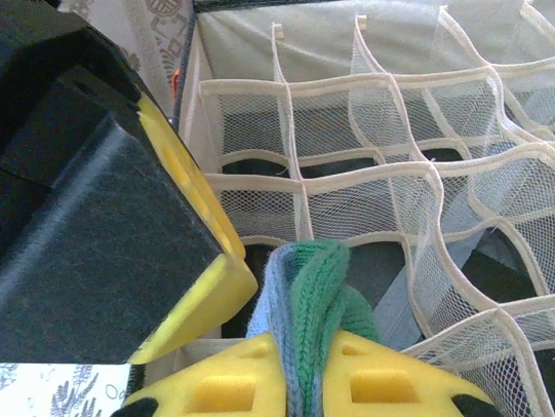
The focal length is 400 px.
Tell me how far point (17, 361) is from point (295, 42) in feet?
0.86

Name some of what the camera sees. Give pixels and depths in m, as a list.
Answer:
- blue-grey sock [306,292]: 0.084 m

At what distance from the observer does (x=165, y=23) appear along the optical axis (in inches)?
14.40

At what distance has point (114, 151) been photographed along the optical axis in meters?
0.07

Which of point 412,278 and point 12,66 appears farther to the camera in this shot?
point 412,278

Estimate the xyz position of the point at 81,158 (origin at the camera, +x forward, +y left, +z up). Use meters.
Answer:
(0.075, 0.036, 0.009)

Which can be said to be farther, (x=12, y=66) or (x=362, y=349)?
(x=362, y=349)

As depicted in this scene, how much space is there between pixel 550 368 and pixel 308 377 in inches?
7.33

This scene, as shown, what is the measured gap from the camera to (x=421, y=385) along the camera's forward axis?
68 millimetres

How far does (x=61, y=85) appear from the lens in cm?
7.0

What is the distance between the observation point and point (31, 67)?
67mm

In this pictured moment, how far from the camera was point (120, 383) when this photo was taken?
21.4 centimetres

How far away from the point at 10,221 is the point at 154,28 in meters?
0.34

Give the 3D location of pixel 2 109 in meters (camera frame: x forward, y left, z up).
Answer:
(0.066, 0.045, 0.016)

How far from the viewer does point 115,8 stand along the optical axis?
0.35 metres

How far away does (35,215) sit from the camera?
0.255 ft

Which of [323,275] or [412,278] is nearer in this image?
[323,275]
